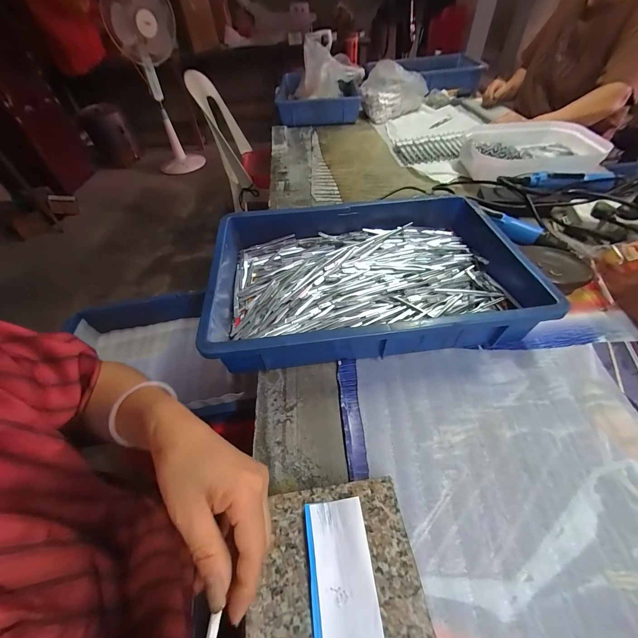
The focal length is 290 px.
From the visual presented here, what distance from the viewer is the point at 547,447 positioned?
1.017 ft

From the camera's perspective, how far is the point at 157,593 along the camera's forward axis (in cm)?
29.7

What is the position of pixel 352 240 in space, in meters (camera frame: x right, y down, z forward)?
(0.059, -0.139, 0.515)

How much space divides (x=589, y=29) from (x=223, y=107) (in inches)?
54.88

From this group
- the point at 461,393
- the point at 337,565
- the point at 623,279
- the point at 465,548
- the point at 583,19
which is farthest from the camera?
the point at 583,19

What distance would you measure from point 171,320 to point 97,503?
0.44m

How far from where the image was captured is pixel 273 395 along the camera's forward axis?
1.178 feet

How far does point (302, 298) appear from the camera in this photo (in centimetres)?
42.6

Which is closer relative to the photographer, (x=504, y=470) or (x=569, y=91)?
(x=504, y=470)

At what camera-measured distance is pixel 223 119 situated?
55.55 inches

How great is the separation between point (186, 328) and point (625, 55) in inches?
50.78

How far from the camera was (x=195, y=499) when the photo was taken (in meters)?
0.19

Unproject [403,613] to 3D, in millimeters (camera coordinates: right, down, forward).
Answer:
(61, 214, 211)

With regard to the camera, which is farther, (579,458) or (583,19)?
(583,19)

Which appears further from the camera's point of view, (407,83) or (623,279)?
(407,83)

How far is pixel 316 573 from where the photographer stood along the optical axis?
8.87 inches

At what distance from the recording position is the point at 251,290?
0.46 metres

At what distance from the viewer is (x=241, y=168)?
120.8 centimetres

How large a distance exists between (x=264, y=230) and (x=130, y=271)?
164.4 centimetres

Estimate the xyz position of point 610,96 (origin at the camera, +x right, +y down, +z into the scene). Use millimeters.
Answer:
(763, -584, 760)

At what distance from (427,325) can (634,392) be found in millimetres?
263

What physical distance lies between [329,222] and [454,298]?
0.25m

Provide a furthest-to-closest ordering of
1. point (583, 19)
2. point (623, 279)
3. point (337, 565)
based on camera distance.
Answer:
point (583, 19) → point (623, 279) → point (337, 565)
